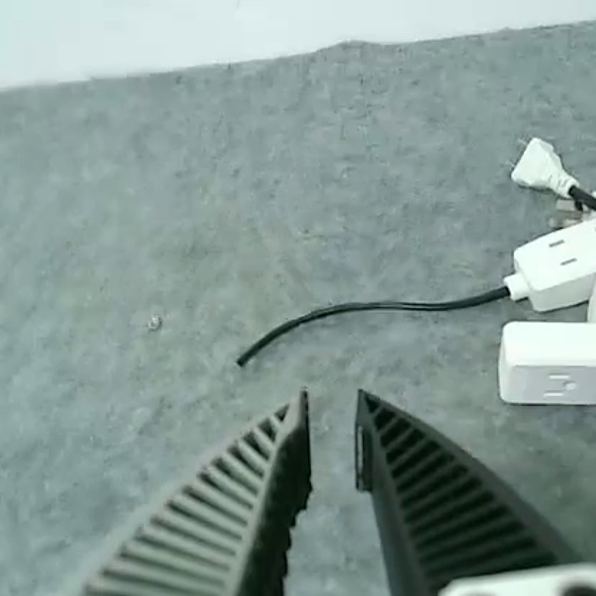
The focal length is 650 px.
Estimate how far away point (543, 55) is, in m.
0.414
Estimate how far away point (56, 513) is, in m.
0.265
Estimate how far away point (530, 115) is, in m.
0.377
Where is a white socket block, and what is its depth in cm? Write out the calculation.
Position in the image: (557, 267)
Edges: (561, 230), (587, 299)
Apparent span = √((587 - 561)² + (299 - 230)²) = 74 px
Actual span ≈ 3.3 cm
Distance from the camera = focal length · actual span / apparent span = 650 · 3.3 / 74 = 29.0 cm
